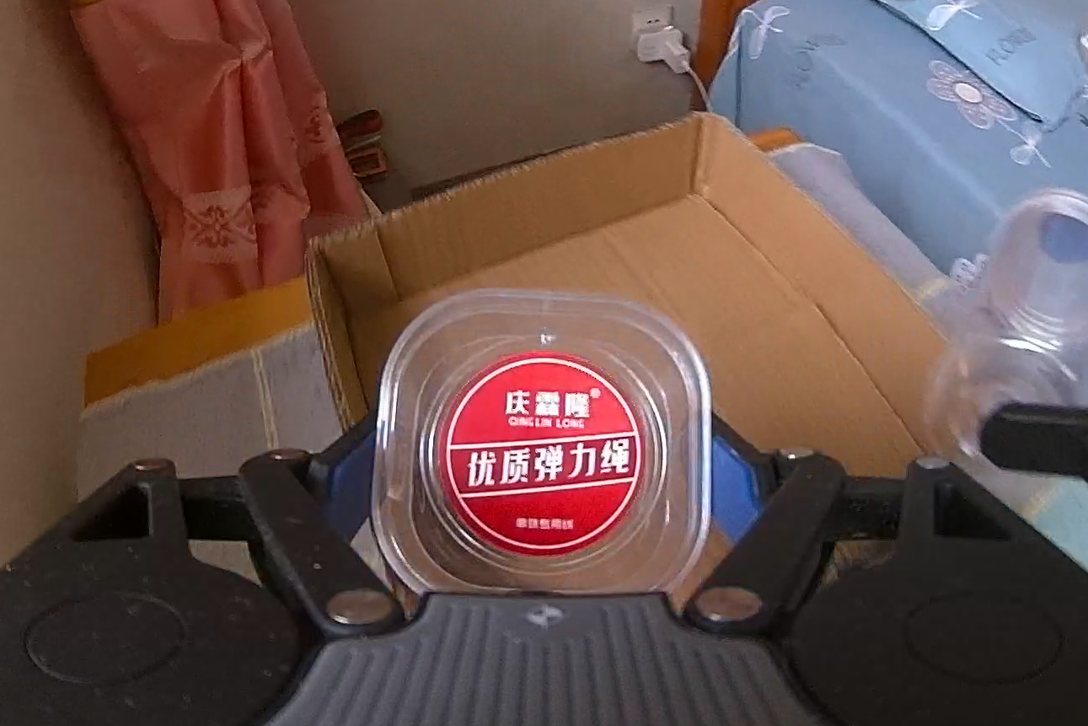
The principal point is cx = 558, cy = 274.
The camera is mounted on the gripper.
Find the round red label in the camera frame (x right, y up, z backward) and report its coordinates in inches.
0.0, -1.4, -4.9
